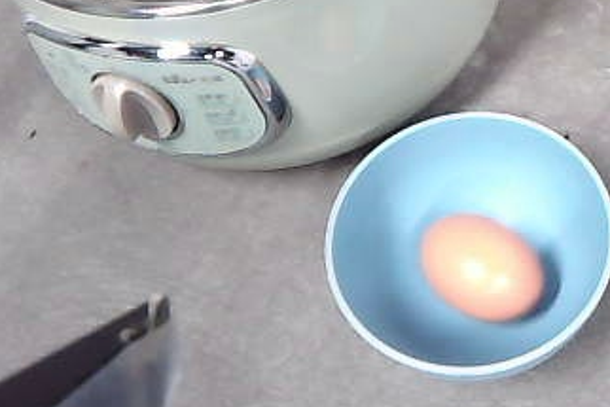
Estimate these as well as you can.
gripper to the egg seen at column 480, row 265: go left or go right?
That's right.
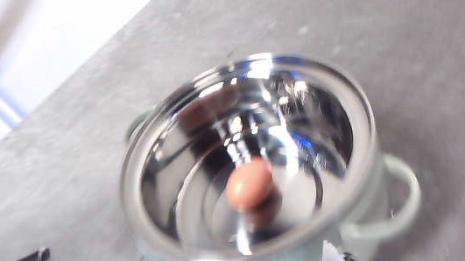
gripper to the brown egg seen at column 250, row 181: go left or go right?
That's right.
